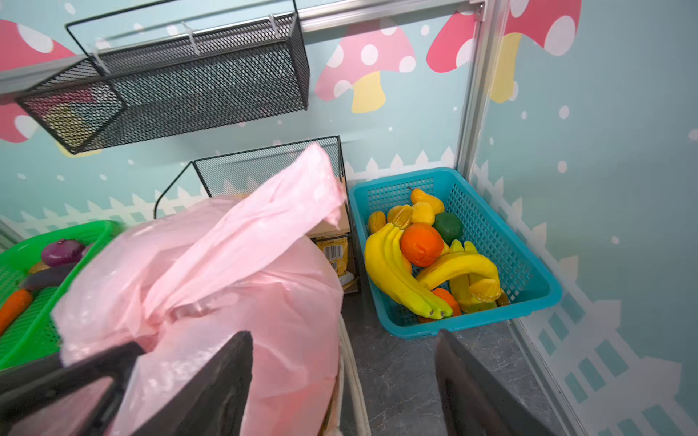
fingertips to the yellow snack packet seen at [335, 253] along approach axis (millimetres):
302
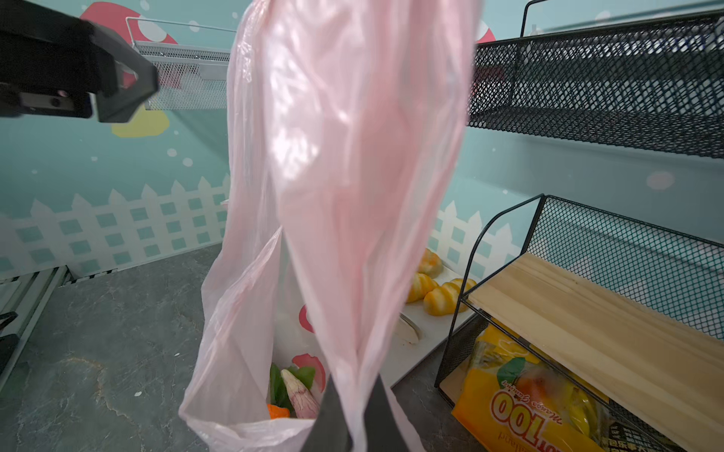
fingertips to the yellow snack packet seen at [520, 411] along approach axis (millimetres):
88
